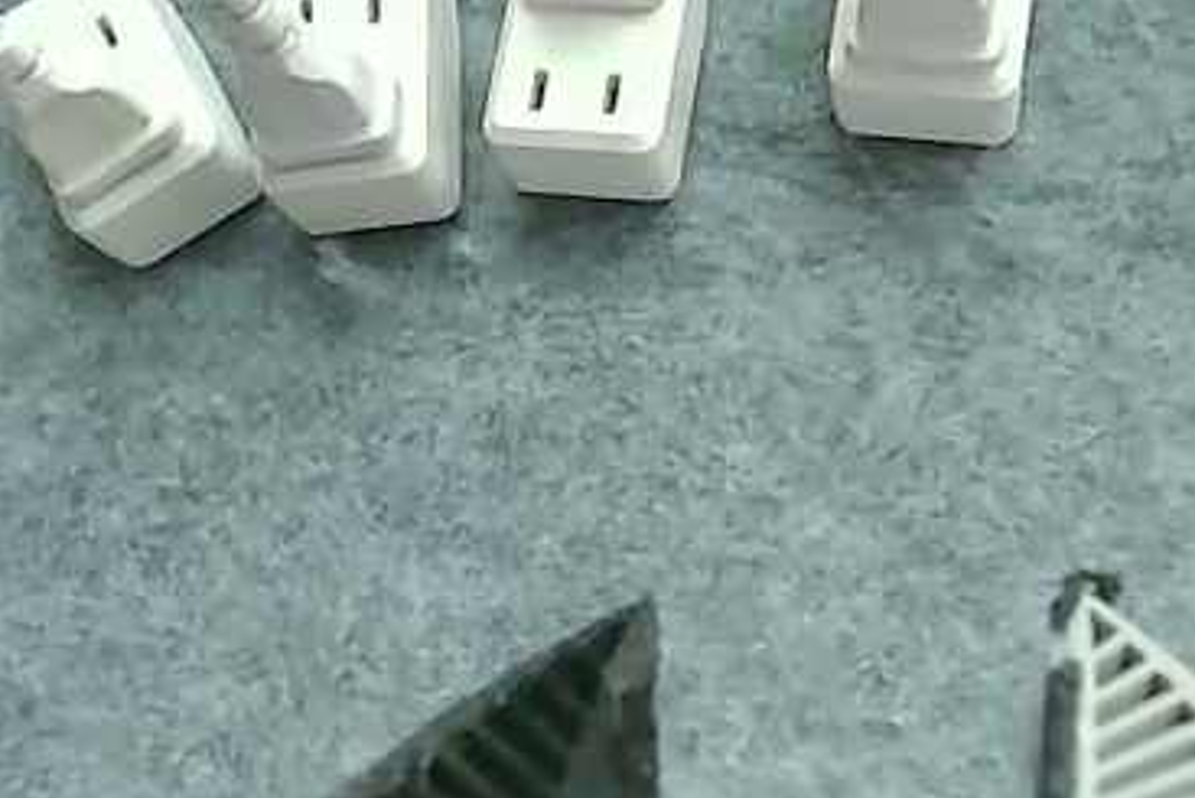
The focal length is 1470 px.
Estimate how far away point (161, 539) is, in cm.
24.6
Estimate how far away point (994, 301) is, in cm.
22.9
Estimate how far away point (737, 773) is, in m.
0.219
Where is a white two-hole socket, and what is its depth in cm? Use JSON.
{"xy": [590, 96], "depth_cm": 22.8}
